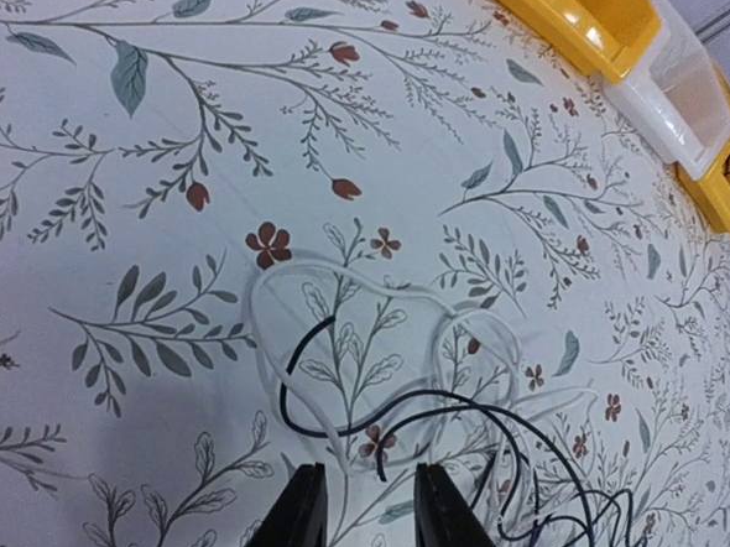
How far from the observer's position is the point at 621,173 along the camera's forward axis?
0.867 feet

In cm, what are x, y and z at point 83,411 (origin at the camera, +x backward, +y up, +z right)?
(-10.5, -4.2, -8.6)

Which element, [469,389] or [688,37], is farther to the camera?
[688,37]

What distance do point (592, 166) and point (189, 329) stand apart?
0.837 feet

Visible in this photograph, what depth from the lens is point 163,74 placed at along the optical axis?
142mm

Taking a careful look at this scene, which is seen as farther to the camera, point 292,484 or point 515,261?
point 515,261

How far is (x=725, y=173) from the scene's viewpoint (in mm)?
340

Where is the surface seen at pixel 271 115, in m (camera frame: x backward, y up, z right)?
(-0.158, 0.063, -0.037)

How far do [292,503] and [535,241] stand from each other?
173 mm

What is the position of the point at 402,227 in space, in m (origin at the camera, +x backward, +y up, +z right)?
(-0.169, 0.019, 0.015)

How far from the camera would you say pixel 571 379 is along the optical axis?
7.43 inches

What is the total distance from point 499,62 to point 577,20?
0.247 feet

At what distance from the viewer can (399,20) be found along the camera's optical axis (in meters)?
0.21

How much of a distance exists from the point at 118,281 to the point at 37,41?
0.12 meters

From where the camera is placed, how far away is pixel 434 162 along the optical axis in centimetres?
18.6

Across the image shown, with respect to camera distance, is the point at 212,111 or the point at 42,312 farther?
the point at 212,111

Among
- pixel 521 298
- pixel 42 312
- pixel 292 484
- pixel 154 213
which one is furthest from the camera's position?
pixel 521 298

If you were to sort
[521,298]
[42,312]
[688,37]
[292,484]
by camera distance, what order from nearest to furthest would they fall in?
[292,484] < [42,312] < [521,298] < [688,37]

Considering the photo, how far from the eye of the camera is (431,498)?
0.259 feet

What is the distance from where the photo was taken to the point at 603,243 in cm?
22.9

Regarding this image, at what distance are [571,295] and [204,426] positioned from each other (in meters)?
0.18

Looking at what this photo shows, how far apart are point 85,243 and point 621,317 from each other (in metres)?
0.27

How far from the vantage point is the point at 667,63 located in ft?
1.12
